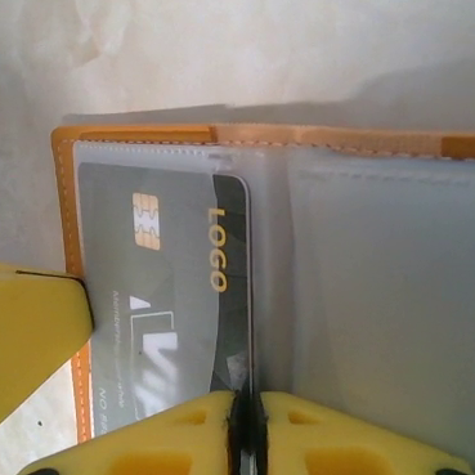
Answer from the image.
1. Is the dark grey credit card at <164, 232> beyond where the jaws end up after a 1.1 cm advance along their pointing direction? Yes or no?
yes
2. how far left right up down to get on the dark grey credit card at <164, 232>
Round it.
Move 2 cm to the left and 3 cm up to align with the dark grey credit card at <164, 232>.
